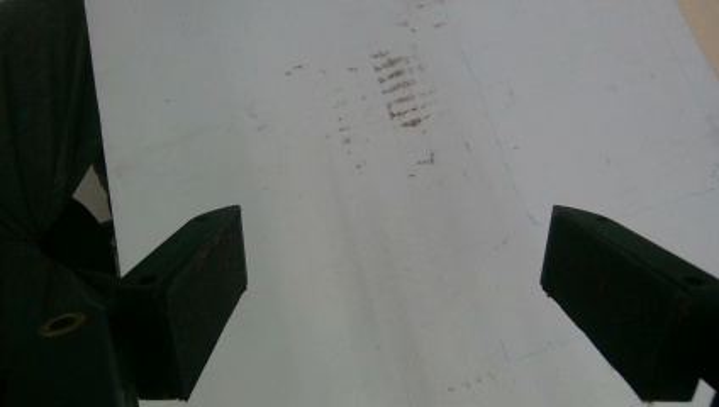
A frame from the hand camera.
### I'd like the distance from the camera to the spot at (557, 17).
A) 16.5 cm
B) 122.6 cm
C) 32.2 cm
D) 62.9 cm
C

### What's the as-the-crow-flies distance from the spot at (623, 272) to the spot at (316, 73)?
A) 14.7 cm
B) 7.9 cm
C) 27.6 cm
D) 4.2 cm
C

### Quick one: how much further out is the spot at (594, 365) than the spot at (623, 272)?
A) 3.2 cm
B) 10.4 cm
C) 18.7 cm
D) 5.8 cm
C

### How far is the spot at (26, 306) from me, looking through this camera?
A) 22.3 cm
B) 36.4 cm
B

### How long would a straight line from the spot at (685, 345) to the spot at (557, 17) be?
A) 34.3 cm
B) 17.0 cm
A

